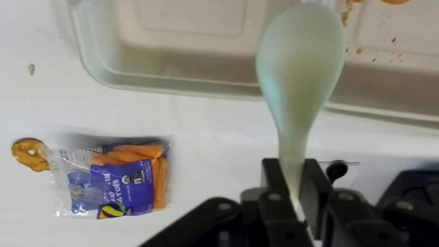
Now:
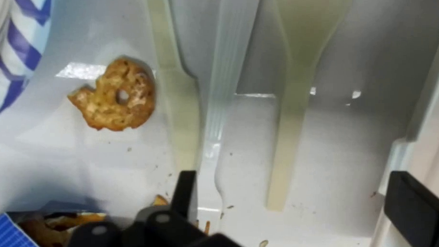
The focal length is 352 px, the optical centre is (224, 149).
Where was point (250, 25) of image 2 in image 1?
out of view
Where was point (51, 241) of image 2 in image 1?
out of view
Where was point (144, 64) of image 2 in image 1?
out of view
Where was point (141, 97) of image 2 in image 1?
out of view
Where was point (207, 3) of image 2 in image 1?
out of view
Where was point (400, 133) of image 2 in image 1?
out of view
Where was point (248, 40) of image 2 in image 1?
out of view
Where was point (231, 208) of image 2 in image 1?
out of view
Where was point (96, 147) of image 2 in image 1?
out of view
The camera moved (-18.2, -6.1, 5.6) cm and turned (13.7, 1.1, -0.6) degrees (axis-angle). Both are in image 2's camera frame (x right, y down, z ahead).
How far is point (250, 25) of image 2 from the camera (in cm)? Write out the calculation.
In image 1: out of view, so can't triangulate
Depth ≈ 16.2 cm
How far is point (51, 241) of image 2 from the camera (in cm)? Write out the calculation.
In image 1: out of view, so can't triangulate
Depth ≈ 20.0 cm
